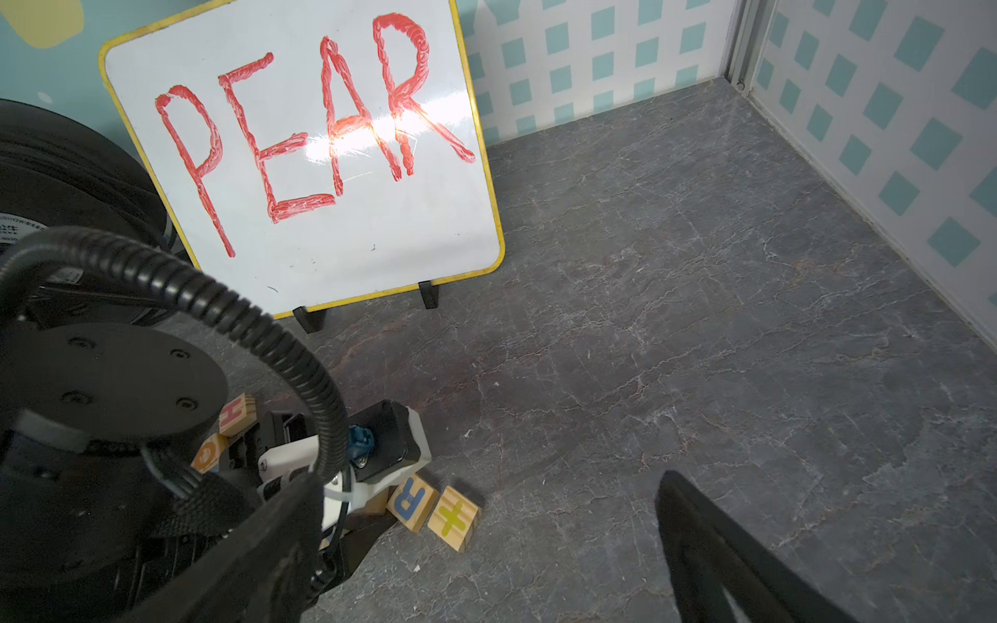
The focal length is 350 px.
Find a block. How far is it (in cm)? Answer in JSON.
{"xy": [455, 515], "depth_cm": 25.8}
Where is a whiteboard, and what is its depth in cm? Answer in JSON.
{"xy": [233, 74], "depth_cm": 33.0}
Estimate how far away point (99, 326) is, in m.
0.14
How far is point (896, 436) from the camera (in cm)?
23.1
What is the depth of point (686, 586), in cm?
8.3
